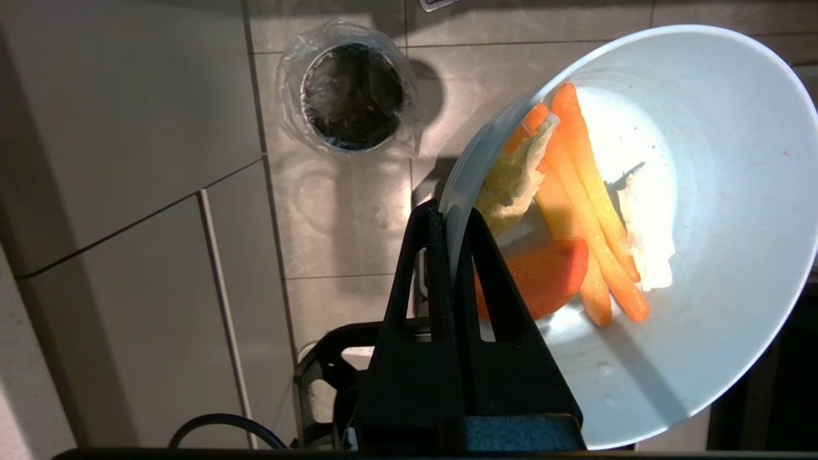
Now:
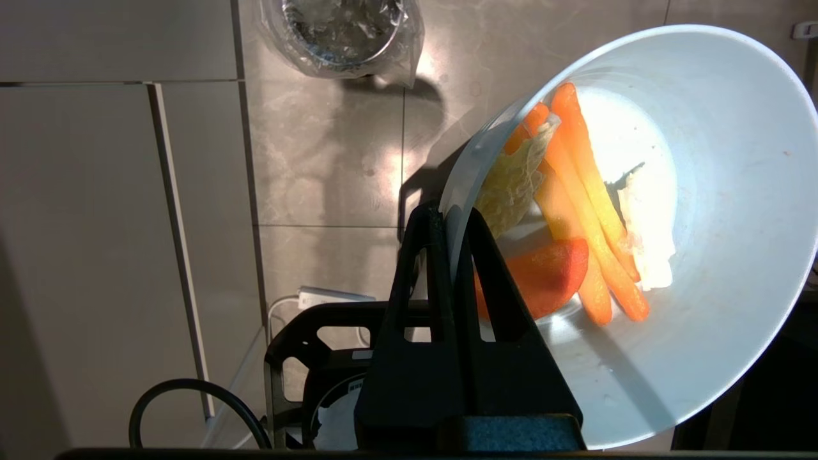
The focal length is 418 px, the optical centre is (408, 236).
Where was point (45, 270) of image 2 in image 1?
[137, 369]
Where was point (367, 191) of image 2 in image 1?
[382, 242]
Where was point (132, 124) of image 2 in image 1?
[188, 230]
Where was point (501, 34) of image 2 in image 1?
[494, 96]
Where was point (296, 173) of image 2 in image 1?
[317, 231]
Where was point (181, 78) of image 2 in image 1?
[220, 177]
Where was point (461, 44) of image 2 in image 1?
[458, 108]
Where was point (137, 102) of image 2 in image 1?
[190, 211]
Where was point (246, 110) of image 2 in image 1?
[270, 179]
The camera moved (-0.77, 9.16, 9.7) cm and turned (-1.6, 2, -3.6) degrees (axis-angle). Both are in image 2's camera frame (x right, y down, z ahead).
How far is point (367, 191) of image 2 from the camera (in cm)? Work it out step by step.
Same point in image 1: (382, 242)
Lens distortion: small
Corrected for the turn = (382, 242) rotated by (1.6, -2, 3.6) degrees = (367, 228)
Disparity in y = 228 - 191 = 37 px
Pixels from centre = 228 - 236 = -8 px
Depth = (focal length * move down - pixels from centre * move ahead) / disparity = (418 * 9.16 - (-8) * 9.7) / 37 = (3828.88 - (-77.6)) / 37 = 3906.48 / 37 = 105.6 cm
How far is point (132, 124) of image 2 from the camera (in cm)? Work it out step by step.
Same point in image 1: (188, 230)
Lens distortion: small
Corrected for the turn = (188, 230) rotated by (1.6, -2, 3.6) degrees = (170, 204)
Disparity in y = 204 - 124 = 80 px
Pixels from centre = 204 - 236 = -32 px
Depth = (focal length * move down - pixels from centre * move ahead) / disparity = (418 * 9.16 - (-32) * 9.7) / 80 = (3828.88 - (-310.4)) / 80 = 4139.28 / 80 = 51.7 cm
